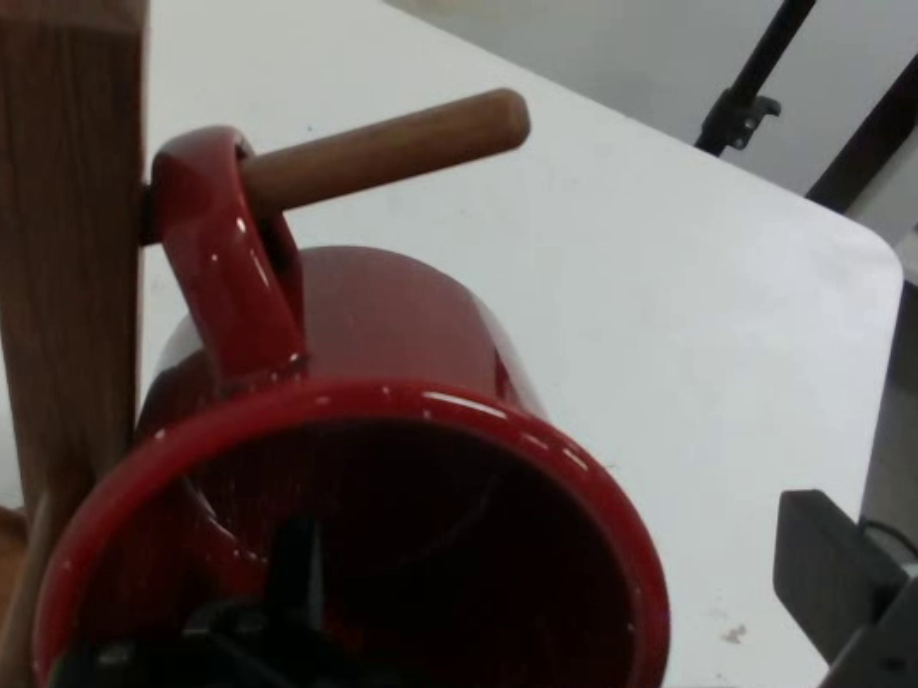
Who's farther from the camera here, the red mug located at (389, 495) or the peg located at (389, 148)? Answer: The red mug
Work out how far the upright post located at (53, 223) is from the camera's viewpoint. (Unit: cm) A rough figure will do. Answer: 15 cm
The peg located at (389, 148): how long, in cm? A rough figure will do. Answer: 4 cm
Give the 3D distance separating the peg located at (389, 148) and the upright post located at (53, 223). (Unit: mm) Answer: 50 mm
